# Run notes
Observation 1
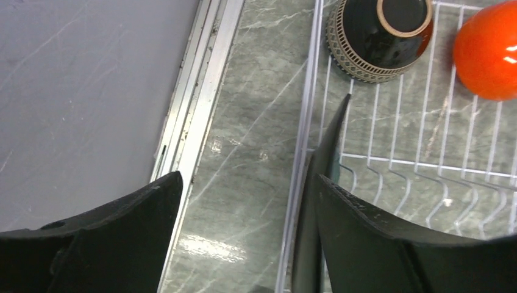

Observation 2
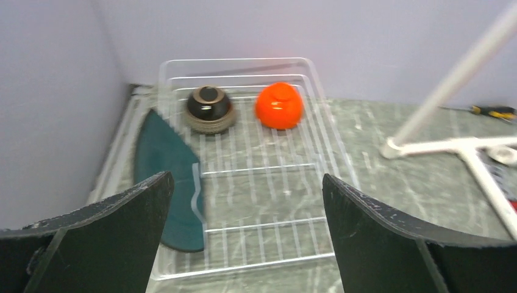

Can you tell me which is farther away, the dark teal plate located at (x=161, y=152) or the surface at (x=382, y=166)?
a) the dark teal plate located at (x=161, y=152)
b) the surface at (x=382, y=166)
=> b
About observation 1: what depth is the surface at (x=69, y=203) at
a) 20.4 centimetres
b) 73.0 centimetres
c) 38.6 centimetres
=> a
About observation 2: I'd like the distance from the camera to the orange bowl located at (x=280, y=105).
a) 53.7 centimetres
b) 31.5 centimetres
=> a
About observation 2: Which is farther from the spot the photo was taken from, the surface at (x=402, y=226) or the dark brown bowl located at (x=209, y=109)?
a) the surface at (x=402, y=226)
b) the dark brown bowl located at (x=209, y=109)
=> b
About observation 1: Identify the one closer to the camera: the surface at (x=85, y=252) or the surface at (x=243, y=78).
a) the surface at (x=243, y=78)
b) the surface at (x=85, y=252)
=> b
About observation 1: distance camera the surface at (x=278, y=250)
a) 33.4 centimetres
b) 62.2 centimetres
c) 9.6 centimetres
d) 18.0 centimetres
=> a
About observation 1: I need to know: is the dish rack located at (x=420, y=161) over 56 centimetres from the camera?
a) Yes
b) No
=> b
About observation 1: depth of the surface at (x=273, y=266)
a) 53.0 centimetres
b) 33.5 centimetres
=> b
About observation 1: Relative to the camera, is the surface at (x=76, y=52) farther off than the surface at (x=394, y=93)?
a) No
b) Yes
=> a
